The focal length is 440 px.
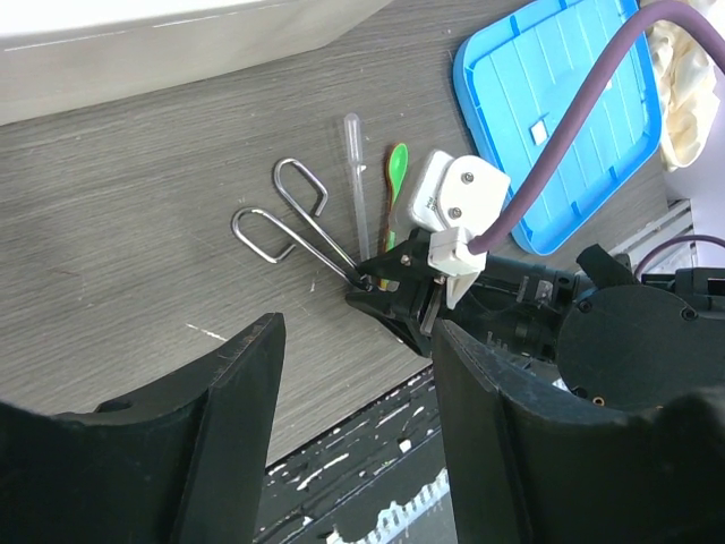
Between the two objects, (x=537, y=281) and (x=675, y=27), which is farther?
(x=675, y=27)

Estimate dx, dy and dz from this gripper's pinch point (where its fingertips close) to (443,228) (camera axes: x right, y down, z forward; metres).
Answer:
(0.039, -0.038, 0.055)

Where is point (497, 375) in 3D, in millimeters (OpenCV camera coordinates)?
(28, 21, 93)

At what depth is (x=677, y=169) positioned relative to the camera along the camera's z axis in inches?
27.18

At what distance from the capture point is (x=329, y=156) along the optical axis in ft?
1.16

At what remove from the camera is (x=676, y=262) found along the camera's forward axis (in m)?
0.68

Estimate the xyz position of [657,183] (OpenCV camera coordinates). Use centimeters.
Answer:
(43.2, -13.3, 64.3)

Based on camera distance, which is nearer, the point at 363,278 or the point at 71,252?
the point at 71,252

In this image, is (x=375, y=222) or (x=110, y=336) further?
(x=375, y=222)

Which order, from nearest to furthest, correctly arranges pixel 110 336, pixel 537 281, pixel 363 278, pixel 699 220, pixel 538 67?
1. pixel 537 281
2. pixel 110 336
3. pixel 363 278
4. pixel 538 67
5. pixel 699 220

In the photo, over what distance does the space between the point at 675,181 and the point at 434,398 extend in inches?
22.51

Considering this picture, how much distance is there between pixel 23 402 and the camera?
0.837 ft

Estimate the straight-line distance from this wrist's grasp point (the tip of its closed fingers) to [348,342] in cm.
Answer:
22.6

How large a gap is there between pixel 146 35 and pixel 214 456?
0.16m

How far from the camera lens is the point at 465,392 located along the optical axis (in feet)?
0.34

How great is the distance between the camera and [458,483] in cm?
10.9

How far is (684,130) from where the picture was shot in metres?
0.64

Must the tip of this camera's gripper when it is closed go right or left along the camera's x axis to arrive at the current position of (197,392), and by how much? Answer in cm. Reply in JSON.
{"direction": "left", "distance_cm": 2.8}

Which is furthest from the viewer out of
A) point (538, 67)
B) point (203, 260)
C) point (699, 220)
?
point (699, 220)

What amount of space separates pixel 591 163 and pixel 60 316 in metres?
0.56

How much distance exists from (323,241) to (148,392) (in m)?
0.28

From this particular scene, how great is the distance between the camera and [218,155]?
308mm

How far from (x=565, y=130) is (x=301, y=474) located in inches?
12.29

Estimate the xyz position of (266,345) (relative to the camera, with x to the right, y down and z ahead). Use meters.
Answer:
(-0.027, 0.020, 0.123)

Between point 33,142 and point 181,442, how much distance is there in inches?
10.48

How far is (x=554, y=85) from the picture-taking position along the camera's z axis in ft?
1.62

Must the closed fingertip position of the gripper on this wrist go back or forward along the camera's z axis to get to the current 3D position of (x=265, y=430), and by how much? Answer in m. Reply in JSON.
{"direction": "back", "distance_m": 0.026}
